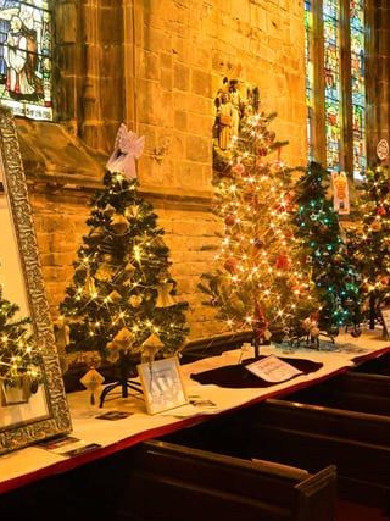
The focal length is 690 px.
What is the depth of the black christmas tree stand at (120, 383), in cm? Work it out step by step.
Endpoints: (98, 399), (141, 386)
Physical size ≈ 23.8 cm
Size in pixels = √((141 − 98)² + (399 − 386)²) = 45 px
Depth = focal length × physical size ÷ size in pixels = 690 × 23.8 ÷ 45 = 364.9 cm
